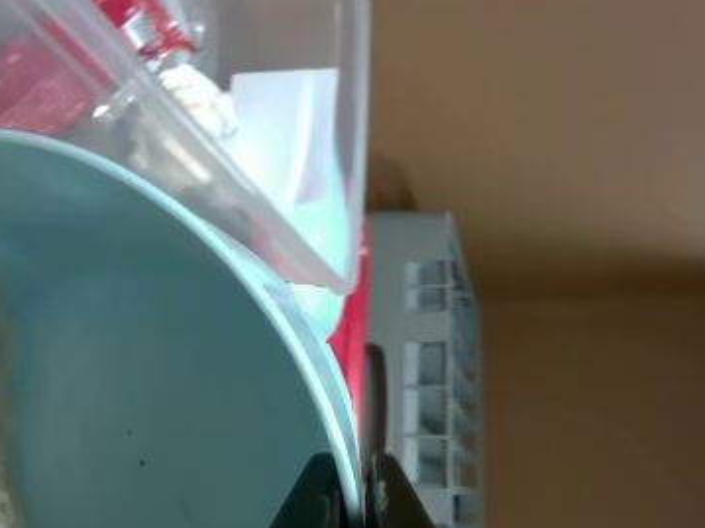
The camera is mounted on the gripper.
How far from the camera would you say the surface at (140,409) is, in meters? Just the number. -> 0.152
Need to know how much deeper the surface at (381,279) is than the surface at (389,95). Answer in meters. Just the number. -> 0.097
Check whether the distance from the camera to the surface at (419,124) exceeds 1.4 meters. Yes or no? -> No
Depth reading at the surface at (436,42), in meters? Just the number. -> 0.565
